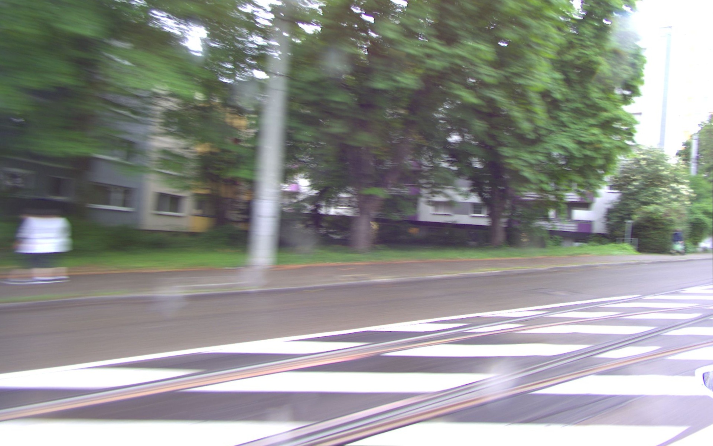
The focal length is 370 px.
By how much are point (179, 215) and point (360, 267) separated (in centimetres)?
2019

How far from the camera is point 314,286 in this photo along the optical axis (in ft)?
29.2

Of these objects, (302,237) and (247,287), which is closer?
(247,287)

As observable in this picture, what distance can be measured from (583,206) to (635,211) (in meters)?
9.32

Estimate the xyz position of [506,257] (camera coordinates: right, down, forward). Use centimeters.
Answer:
(639, 133, 1586)

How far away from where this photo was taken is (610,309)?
6.72 meters

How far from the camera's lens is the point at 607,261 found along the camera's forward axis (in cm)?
1691

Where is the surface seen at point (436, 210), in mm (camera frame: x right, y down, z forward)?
(8299, -1521, 39433)

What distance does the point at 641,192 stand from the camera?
27324 millimetres

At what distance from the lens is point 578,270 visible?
43.9ft

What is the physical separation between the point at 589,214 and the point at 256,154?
104 feet

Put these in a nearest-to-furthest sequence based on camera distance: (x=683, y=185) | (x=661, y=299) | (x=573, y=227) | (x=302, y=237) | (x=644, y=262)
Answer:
(x=661, y=299) → (x=644, y=262) → (x=302, y=237) → (x=683, y=185) → (x=573, y=227)

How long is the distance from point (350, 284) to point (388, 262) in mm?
3619

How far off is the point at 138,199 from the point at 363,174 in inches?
678

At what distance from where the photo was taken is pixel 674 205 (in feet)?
81.2

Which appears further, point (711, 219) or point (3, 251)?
point (711, 219)

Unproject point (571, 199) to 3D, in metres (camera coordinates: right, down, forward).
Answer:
(19.89, -2.38, 34.30)

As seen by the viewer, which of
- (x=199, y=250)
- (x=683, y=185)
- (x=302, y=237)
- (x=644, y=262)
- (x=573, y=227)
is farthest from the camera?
(x=573, y=227)

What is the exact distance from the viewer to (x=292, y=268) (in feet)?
35.0

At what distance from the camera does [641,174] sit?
2768cm

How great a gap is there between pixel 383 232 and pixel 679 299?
75.6 feet

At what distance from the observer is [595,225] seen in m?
33.1
